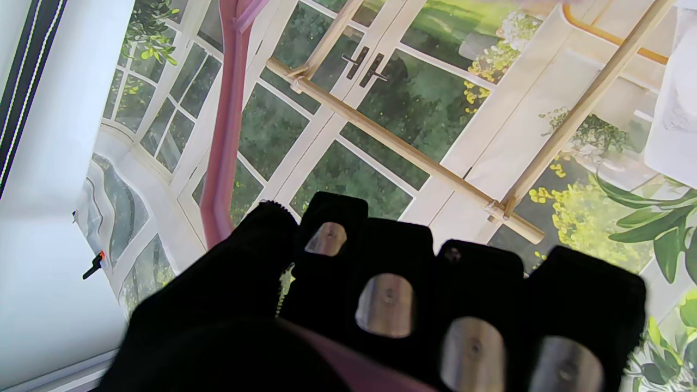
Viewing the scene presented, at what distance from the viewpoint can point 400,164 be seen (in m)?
0.54

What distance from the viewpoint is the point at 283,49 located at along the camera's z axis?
2.403 ft

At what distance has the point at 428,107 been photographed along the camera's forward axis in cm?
53.8

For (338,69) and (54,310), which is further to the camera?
(54,310)

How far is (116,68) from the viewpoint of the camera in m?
0.95

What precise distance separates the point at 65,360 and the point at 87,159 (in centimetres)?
109.2

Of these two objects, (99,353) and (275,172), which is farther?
(99,353)

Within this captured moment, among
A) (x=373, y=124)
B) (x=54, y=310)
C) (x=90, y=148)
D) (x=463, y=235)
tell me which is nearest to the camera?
(x=373, y=124)

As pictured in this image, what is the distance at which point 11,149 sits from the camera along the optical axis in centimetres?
88.4

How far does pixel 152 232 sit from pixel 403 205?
0.73 meters

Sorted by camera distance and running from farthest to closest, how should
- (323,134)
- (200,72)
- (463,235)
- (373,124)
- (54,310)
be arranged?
(54,310), (200,72), (323,134), (463,235), (373,124)

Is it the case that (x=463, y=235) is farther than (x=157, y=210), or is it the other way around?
(x=157, y=210)

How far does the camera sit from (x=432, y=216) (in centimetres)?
50.4

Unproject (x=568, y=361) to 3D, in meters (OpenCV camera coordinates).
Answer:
(0.050, 0.039, 0.069)

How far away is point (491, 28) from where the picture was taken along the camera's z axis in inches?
19.98

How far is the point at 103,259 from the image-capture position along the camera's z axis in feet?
3.01

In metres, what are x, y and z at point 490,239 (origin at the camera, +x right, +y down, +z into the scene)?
(0.211, 0.066, 0.466)

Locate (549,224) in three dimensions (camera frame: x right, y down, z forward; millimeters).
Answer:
(286, 40, 440)

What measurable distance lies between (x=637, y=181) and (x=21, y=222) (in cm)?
164.6

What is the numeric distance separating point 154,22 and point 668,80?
1212 millimetres

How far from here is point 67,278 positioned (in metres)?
1.19

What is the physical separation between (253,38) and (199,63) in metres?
0.18

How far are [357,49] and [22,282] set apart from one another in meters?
1.48
